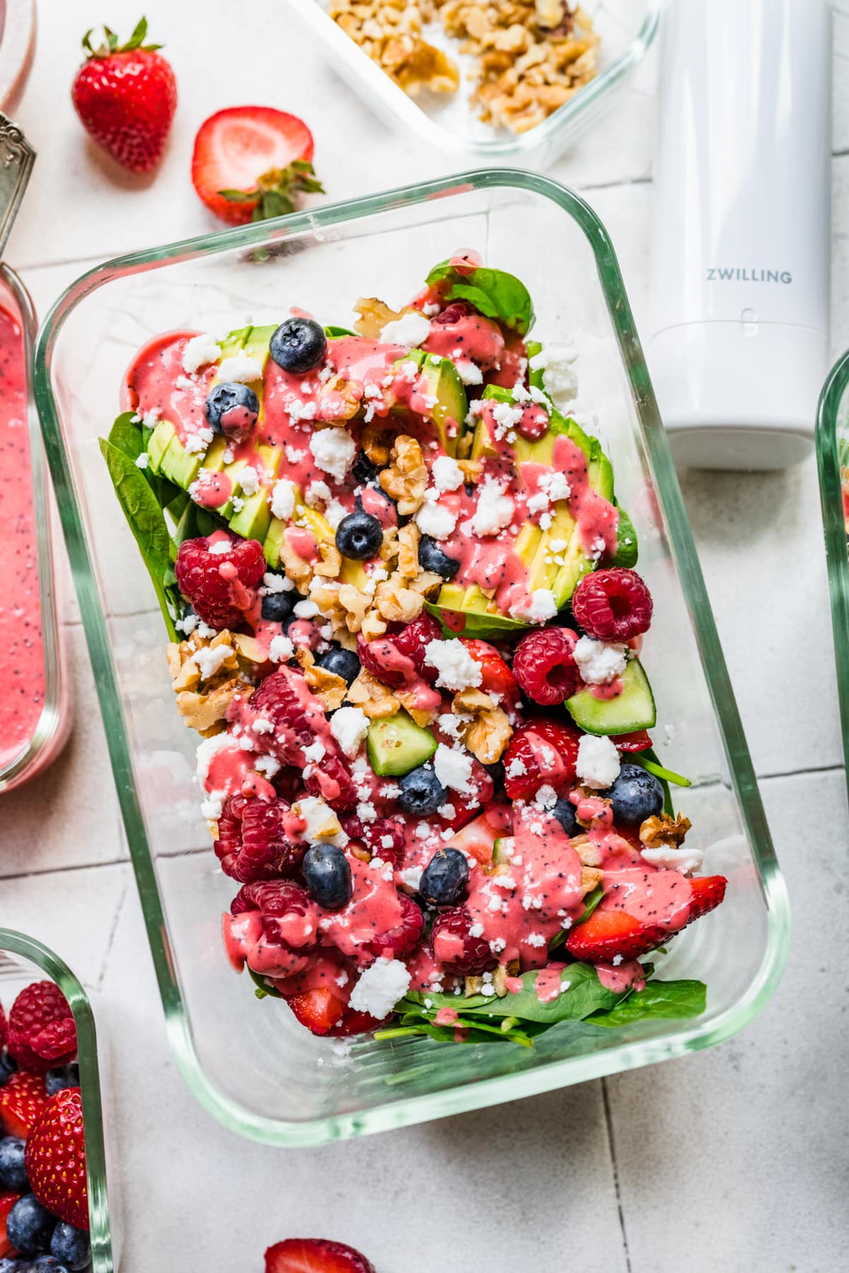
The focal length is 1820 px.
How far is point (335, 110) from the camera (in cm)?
54.3
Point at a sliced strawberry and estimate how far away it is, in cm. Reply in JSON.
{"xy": [251, 162], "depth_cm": 53.6}
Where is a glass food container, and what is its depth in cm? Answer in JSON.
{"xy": [158, 742], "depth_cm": 48.2}
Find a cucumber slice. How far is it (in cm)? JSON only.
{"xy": [616, 708], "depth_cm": 44.6}
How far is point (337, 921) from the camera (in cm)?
44.1
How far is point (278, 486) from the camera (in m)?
0.454
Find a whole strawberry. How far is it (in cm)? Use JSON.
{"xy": [126, 98], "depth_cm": 53.3}
